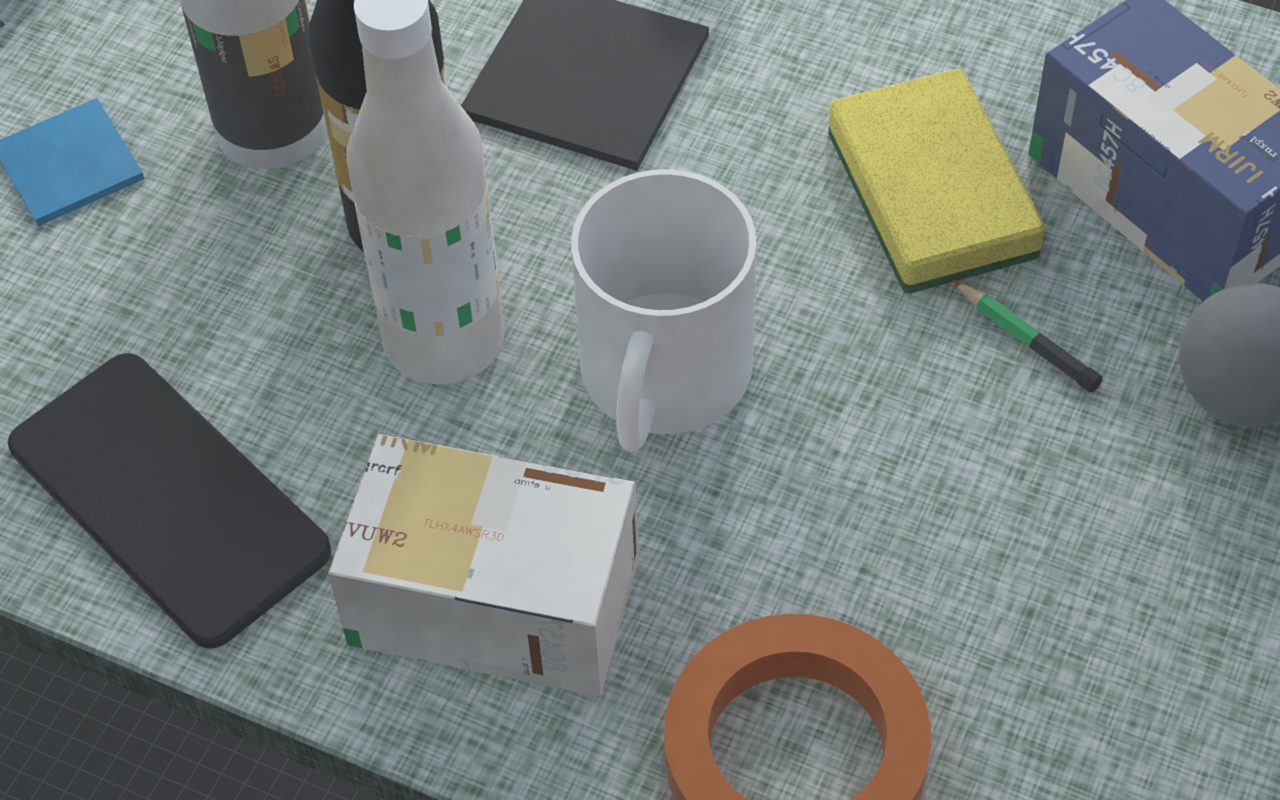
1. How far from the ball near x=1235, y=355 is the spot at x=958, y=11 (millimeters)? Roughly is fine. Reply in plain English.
It comes to 291mm.
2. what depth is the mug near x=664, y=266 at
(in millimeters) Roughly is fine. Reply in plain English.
It's roughly 1140mm from the lens.
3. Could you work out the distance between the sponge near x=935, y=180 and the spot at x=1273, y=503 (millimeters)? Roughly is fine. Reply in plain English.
Close to 228mm.
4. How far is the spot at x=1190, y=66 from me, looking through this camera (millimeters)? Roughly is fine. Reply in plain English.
The depth is 1135mm.
